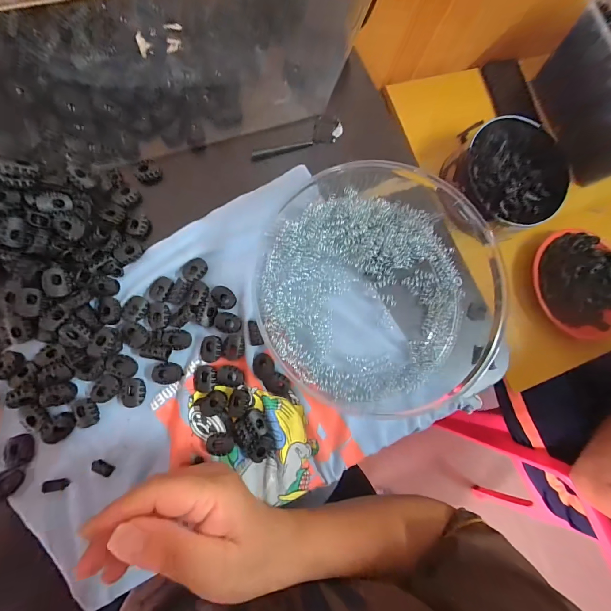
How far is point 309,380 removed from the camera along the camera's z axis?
0.260m

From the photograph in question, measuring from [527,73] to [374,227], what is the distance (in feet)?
2.179

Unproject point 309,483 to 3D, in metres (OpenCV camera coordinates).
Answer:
(0.003, 0.148, 0.255)

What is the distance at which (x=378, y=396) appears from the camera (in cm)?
26.6

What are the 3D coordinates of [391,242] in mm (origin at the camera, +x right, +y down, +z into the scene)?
(78, -57, 277)

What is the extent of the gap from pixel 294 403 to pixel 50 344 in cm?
19.7

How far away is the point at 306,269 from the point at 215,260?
0.269ft

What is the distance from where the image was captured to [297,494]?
25.5 centimetres

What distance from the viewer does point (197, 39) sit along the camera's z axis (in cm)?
29.2

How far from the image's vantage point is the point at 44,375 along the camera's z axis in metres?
0.232

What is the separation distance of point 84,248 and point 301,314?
18.0cm

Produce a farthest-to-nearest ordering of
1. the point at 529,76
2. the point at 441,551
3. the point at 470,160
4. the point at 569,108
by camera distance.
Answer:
1. the point at 529,76
2. the point at 569,108
3. the point at 470,160
4. the point at 441,551

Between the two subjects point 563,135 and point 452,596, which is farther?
point 563,135

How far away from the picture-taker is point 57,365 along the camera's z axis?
0.775ft

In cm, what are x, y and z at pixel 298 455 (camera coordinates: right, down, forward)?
(-0.6, 12.5, 25.7)

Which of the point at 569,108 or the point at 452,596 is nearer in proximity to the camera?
the point at 452,596

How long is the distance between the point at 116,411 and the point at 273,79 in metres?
0.343

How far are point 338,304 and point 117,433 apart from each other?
205mm

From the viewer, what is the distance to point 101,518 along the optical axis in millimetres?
172

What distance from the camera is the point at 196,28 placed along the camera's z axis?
0.293 metres

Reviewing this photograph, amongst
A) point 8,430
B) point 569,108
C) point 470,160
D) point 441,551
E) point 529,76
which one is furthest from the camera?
point 529,76

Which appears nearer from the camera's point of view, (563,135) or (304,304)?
(304,304)

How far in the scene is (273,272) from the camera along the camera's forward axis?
0.890 feet
